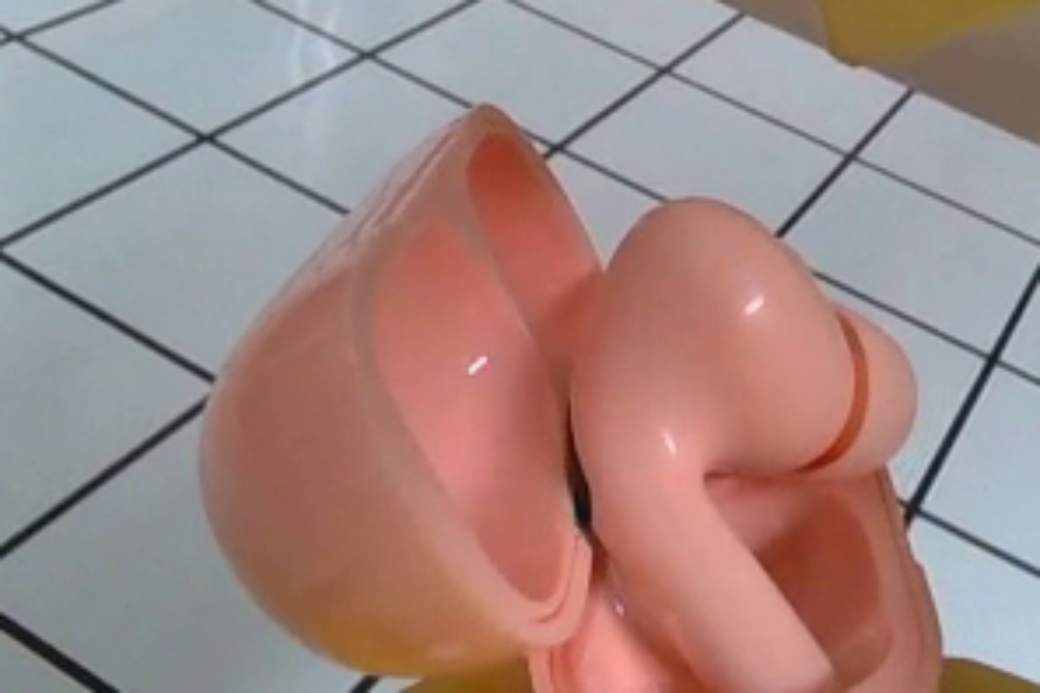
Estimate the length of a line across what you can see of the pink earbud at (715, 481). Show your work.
Actual span: about 2.4 cm
Edge pixels: (668, 645), (784, 245)
Span in the image = sqrt((784 - 668)^2 + (645 - 245)^2) = 416 px
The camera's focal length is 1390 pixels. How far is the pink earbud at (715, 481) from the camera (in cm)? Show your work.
Distance = focal length * actual span / span in the image = 1390 * 2.4 / 416 = 8.0 cm
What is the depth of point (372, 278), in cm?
7.0
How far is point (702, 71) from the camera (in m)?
0.678
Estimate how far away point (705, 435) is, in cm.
7.8
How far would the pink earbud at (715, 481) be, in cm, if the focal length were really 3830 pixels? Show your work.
Distance = focal length * actual span / span in the image = 3830 * 2.4 / 416 = 22.1 cm
